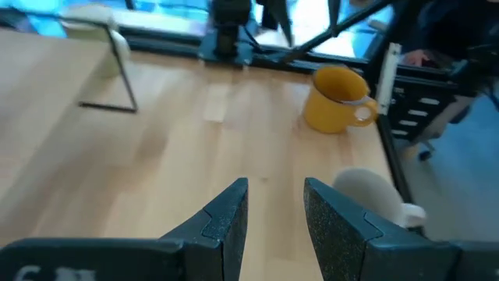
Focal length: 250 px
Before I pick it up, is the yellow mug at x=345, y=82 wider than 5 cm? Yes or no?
Yes
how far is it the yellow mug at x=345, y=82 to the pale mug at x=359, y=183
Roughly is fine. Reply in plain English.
The distance is about 23 cm.
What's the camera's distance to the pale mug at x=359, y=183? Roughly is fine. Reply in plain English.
Around 38 cm.
